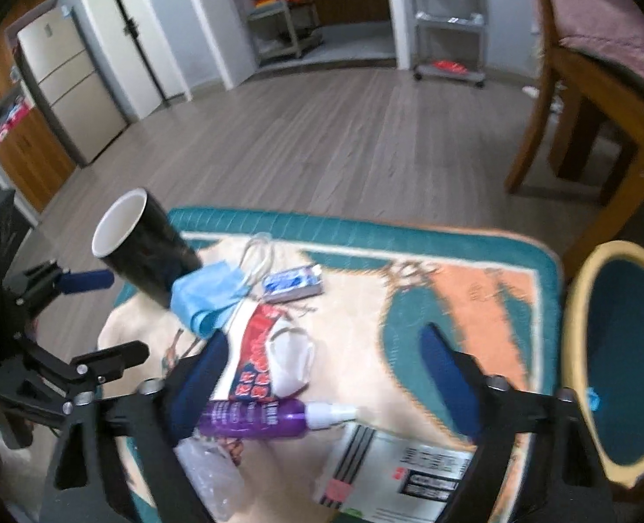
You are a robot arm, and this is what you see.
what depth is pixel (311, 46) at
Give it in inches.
66.7 inches

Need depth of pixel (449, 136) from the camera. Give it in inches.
27.9 inches

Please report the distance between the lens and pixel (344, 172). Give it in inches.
27.3 inches

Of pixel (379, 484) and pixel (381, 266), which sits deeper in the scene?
pixel (381, 266)

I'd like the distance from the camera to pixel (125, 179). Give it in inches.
43.1 inches

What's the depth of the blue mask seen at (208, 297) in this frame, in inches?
9.5 inches

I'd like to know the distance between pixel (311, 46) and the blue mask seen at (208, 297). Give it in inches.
91.3 inches

